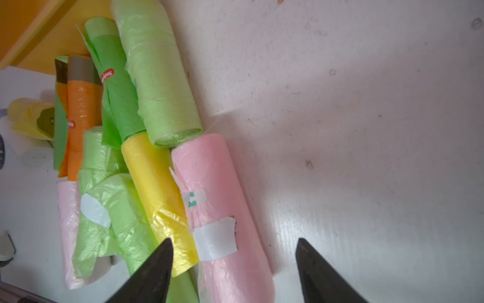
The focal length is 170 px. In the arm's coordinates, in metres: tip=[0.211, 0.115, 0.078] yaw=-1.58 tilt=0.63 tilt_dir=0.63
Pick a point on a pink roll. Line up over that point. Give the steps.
Pink roll: pixel (236, 276)
Where the gripper would land: (264, 211)
Gap right in the picture ≈ -0.013 m
Gap up in the picture ≈ -0.036 m
Picture right, in the arm's axes = (cos(yaw), sin(yaw)) = (cos(-1.58), sin(-1.58)) = (-0.009, -1.000)
Picture up, in the arm's axes = (-sin(yaw), cos(yaw)) = (1.000, -0.009)
Move = gap right × picture right + gap up × picture up = -0.013 × (-0.009, -1.000) + (-0.036) × (1.000, -0.009) = (-0.036, 0.013) m
New position = tip + move = (0.211, 0.115) + (-0.036, 0.013) = (0.175, 0.128) m
Distance to move = √((-0.036)² + 0.013²) = 0.038 m
Lined up before moving (within 0.02 m)? 0.038 ≥ 0.02, so no
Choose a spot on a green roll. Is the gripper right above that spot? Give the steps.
Green roll: pixel (169, 112)
Where the gripper would land: (264, 211)
Gap right in the picture ≈ -0.076 m
Gap up in the picture ≈ 0.084 m
Picture right, in the arm's axes = (cos(yaw), sin(yaw)) = (cos(-1.58), sin(-1.58)) = (-0.009, -1.000)
Picture up, in the arm's axes = (-sin(yaw), cos(yaw)) = (1.000, -0.009)
Move = gap right × picture right + gap up × picture up = -0.076 × (-0.009, -1.000) + 0.084 × (1.000, -0.009) = (0.085, 0.075) m
New position = tip + move = (0.211, 0.115) + (0.085, 0.075) = (0.296, 0.190) m
Distance to move = √(0.085² + 0.075²) = 0.113 m
Lined up (within 0.02 m)? 0.113 ≥ 0.02, so no
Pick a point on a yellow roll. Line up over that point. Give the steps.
Yellow roll: pixel (148, 160)
Where the gripper would land: (264, 211)
Gap right in the picture ≈ -0.109 m
Gap up in the picture ≈ 0.044 m
Picture right, in the arm's axes = (cos(yaw), sin(yaw)) = (cos(-1.58), sin(-1.58)) = (-0.009, -1.000)
Picture up, in the arm's axes = (-sin(yaw), cos(yaw)) = (1.000, -0.009)
Move = gap right × picture right + gap up × picture up = -0.109 × (-0.009, -1.000) + 0.044 × (1.000, -0.009) = (0.045, 0.109) m
New position = tip + move = (0.211, 0.115) + (0.045, 0.109) = (0.256, 0.224) m
Distance to move = √(0.045² + 0.109²) = 0.118 m
Lined up before moving (within 0.02 m)? 0.118 ≥ 0.02, so no
